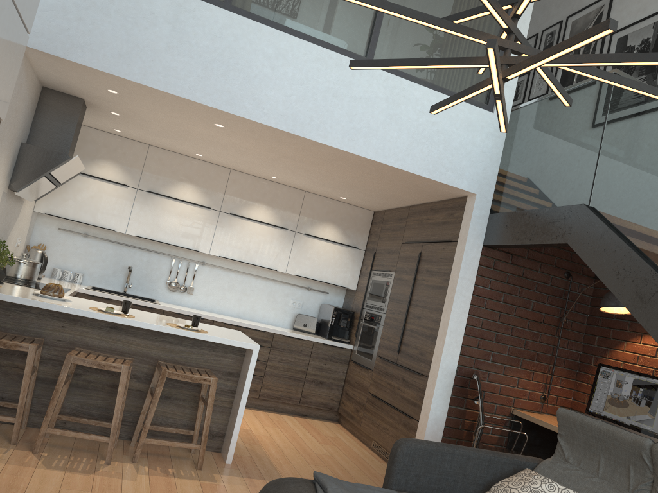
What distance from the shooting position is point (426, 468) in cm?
305

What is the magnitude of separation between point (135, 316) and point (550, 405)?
3502 mm

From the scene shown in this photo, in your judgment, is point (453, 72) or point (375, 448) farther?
point (375, 448)

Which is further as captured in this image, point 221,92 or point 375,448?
point 375,448

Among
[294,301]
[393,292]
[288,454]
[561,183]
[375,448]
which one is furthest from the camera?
[294,301]

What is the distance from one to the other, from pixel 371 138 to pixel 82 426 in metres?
2.93

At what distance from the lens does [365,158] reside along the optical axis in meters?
4.38

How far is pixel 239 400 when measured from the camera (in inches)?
160

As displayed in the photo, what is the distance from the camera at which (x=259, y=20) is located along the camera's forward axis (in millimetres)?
4127

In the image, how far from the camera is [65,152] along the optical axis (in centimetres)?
428

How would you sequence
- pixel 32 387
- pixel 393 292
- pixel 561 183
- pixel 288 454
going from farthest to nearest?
pixel 393 292 > pixel 288 454 > pixel 561 183 > pixel 32 387

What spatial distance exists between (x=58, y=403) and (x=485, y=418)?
3.22m

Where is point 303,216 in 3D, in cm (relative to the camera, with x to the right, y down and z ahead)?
(-28, -33, 636)

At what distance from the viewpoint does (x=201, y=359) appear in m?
4.16

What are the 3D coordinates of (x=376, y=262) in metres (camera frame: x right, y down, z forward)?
(0.52, 0.18, 6.23)

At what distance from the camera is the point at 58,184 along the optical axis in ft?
16.2

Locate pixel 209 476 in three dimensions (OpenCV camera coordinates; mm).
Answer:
(-771, 1481, 3664)

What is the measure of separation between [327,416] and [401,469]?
3.29m

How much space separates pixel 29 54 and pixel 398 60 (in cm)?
296

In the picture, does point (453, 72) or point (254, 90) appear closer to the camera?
point (254, 90)

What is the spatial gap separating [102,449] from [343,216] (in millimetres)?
3656

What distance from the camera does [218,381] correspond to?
4.20m

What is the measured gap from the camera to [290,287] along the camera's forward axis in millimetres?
6636
